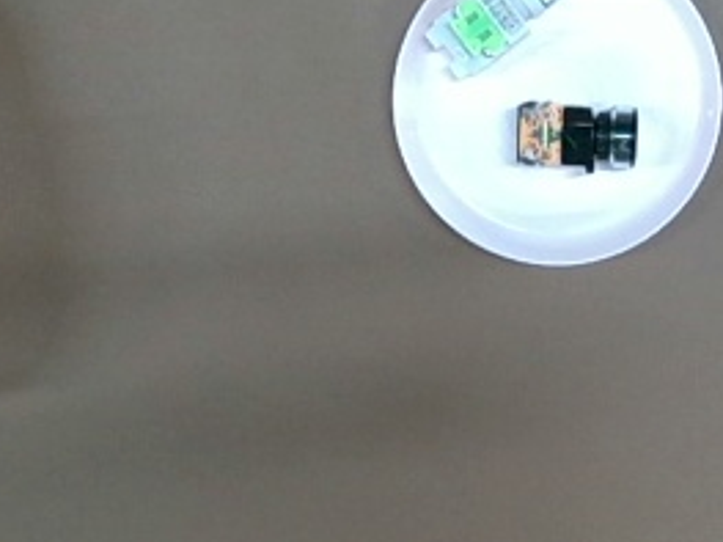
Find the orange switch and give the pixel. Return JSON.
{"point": [581, 141]}
